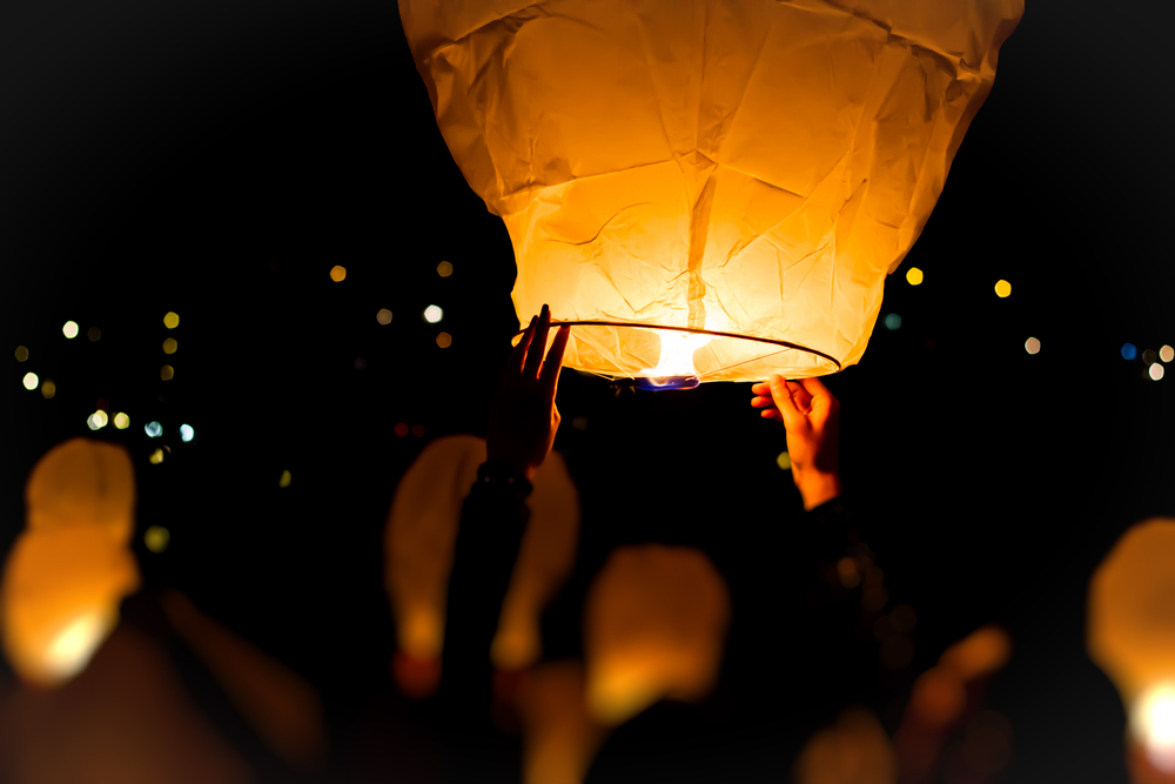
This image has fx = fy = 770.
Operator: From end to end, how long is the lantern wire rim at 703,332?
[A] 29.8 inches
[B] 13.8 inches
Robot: [B] 13.8 inches
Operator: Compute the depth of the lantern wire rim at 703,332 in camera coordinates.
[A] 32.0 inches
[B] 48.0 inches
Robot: [A] 32.0 inches
